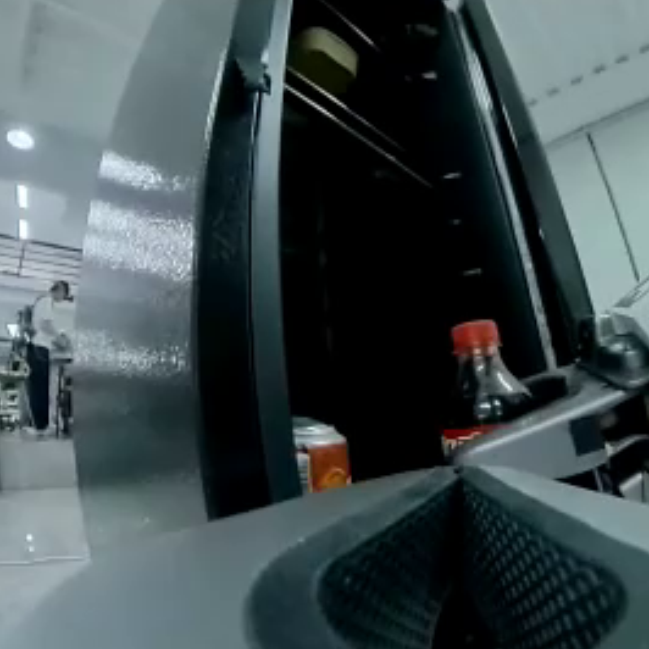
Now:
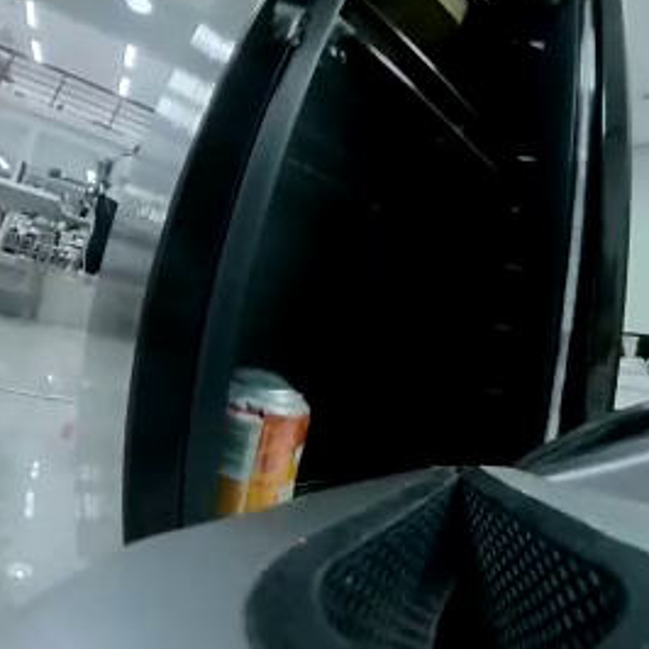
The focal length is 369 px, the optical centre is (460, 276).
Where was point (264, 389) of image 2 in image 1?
[299, 428]
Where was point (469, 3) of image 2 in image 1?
[359, 54]
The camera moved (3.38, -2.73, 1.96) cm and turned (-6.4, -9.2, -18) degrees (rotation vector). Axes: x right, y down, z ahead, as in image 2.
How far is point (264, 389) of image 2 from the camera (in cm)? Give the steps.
Match in image 1: (299, 428)
Lens distortion: too large to triangulate
Estimated depth ≈ 19.6 cm
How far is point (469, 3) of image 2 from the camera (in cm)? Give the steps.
Match in image 1: (359, 54)
Lens distortion: too large to triangulate
Estimated depth ≈ 49.0 cm
